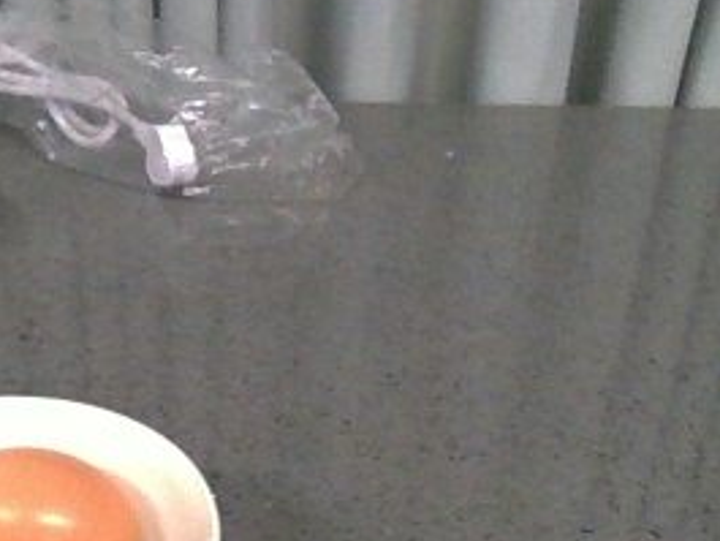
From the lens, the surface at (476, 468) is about 0.37 m away.
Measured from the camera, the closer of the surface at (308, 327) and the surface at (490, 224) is the surface at (308, 327).
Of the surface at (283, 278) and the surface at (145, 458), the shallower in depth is the surface at (145, 458).
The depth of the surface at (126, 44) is 0.60 m.
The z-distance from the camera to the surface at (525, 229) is 0.55 m.
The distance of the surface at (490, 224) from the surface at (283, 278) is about 0.12 m.
